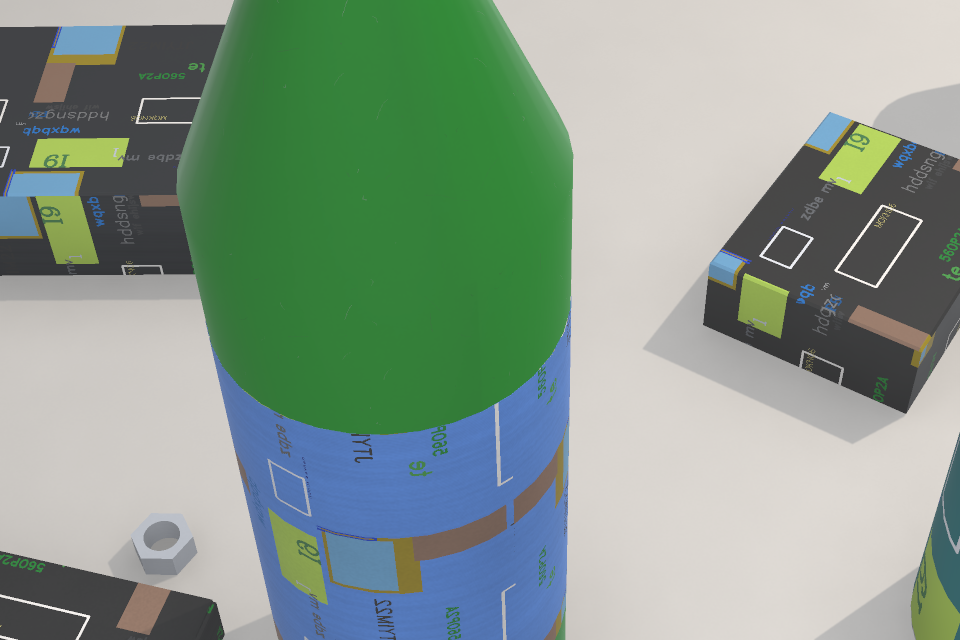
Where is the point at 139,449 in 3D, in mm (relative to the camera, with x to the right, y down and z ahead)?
(-106, 40, 498)

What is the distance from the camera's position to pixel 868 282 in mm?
496

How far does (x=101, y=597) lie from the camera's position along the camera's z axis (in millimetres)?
440

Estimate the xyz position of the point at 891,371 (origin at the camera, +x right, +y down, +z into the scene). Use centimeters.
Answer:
(12.6, 1.6, 48.9)

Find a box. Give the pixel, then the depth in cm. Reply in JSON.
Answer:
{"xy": [848, 263], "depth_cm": 50.2}

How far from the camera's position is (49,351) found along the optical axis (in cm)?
52.7

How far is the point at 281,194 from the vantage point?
0.901ft

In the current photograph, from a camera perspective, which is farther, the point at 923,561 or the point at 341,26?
the point at 923,561

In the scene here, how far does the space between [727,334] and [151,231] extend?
0.639 feet

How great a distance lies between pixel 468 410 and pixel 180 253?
0.258 m

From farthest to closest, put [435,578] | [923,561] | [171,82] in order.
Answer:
[171,82] → [923,561] → [435,578]

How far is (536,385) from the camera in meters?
0.318

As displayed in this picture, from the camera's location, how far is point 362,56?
0.859 ft

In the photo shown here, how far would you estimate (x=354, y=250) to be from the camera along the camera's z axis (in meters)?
0.275

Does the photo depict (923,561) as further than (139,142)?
No

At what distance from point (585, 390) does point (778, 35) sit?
0.662 feet

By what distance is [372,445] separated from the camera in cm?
30.8

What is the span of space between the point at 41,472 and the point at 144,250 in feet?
0.290
